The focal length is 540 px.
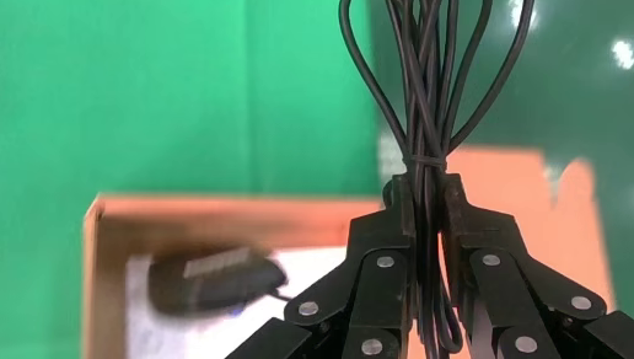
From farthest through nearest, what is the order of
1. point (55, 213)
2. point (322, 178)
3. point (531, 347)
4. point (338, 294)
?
point (322, 178) > point (55, 213) > point (338, 294) > point (531, 347)

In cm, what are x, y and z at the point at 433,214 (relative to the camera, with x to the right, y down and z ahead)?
(3.1, 0.9, 14.1)

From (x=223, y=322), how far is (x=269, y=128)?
0.14m

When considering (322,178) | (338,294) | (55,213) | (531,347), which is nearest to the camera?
(531,347)

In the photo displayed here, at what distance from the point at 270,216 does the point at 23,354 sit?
14.7cm

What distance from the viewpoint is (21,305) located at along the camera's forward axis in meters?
0.30

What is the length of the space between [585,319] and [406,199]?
5.7 centimetres

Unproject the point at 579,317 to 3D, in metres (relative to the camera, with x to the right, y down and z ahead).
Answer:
(0.048, 0.025, 0.092)

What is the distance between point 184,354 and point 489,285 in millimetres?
267

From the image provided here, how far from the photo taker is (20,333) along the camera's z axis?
30.0 centimetres

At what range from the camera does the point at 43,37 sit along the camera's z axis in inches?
13.78

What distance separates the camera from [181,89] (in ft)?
1.26

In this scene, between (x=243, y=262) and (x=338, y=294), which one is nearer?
(x=338, y=294)

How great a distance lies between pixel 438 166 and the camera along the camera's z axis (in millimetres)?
140

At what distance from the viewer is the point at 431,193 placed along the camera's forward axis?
0.14m

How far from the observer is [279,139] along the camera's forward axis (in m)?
0.41

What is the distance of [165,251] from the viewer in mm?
340

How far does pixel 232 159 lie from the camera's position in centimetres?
38.7

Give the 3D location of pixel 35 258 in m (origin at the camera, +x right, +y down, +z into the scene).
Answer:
(-0.151, 0.043, 0.315)

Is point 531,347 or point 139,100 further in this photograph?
point 139,100

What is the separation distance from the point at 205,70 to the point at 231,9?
0.06m

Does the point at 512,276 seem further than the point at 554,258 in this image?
No

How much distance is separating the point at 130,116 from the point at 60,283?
110 mm
